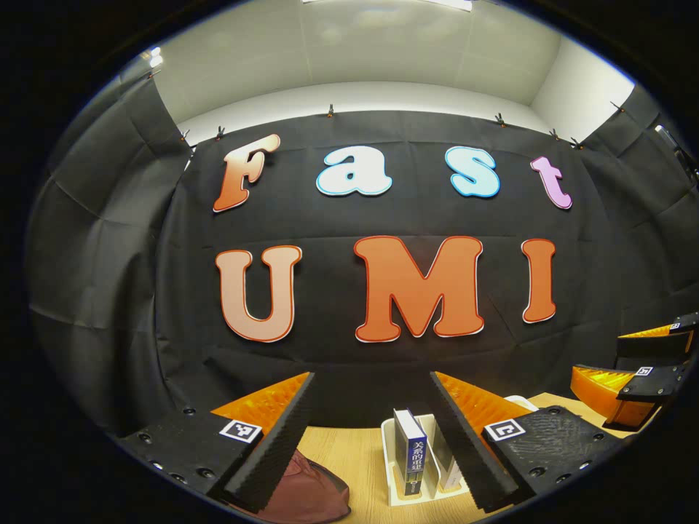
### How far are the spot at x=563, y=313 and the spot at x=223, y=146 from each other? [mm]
1217 mm

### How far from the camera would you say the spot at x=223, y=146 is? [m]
0.618 m

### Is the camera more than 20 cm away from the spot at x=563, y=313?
yes

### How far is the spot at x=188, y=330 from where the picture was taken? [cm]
56.3 cm

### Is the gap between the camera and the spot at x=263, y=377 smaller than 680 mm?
yes

